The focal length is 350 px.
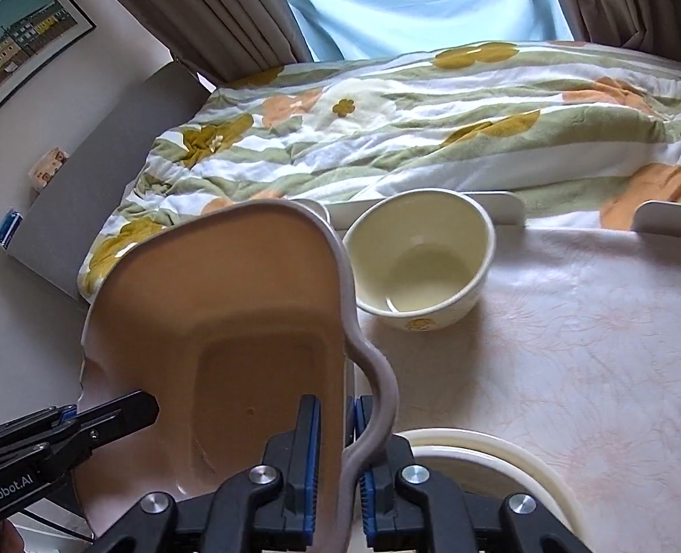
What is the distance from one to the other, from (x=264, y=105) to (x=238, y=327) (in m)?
1.148

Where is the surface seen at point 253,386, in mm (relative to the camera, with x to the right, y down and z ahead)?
(-45, 56, 169)

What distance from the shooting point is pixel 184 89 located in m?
1.228

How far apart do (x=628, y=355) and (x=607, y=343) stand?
20 millimetres

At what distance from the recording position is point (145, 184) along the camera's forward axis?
3.167 ft

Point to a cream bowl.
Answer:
[425,267]

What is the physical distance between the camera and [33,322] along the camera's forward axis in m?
0.740

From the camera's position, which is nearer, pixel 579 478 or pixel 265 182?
pixel 579 478

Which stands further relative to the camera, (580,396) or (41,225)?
(41,225)

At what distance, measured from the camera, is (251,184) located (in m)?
0.884

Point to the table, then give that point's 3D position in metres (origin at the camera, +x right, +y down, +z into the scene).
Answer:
(590, 363), at (0.172, 0.054, 0.189)

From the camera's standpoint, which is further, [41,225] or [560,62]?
[41,225]

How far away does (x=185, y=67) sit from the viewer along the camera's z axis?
123.3 centimetres

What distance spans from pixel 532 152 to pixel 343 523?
595 mm

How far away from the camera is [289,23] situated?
3.650ft

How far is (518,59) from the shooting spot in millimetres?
710

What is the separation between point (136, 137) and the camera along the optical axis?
104.8cm

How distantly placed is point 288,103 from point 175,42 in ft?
2.235

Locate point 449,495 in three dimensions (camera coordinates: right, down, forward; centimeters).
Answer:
(2.4, 4.7, 6.3)
